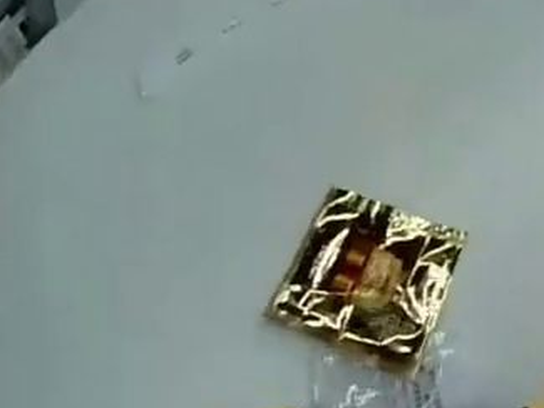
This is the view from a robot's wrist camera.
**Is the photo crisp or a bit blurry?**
A bit blurry

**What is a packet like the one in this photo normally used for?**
Holding and protecting its contents

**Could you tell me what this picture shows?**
A shiny gold square packet with a reddish and tan picture or contents in its middle lies on a plain pale grey surface, with some clear plastic beside it.

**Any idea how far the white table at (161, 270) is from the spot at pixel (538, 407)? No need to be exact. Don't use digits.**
eighteen centimetres

